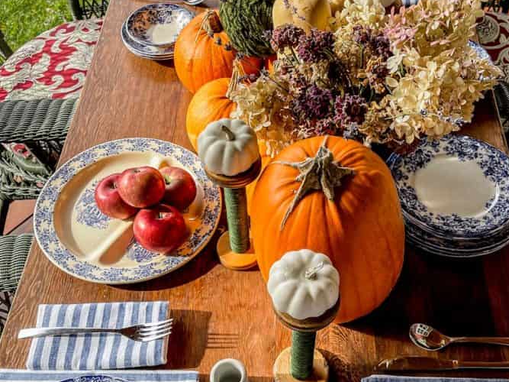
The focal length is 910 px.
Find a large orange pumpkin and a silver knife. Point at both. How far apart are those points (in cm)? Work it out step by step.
Large orange pumpkin: pixel (332, 217), depth ≈ 116.9 cm
Silver knife: pixel (455, 364), depth ≈ 124.6 cm
Gap in the image plane ≈ 26.5 cm
Depth gap = 124.6 − 116.9 = 7.7 cm
Distance = √(gap in the image plane² + depth gap²) = √(26.5² + 7.7²) = 27.6 cm
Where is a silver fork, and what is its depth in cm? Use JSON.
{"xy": [127, 331], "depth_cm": 127.8}
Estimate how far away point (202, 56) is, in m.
1.51
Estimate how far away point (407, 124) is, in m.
1.17
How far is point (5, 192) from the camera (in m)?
1.84
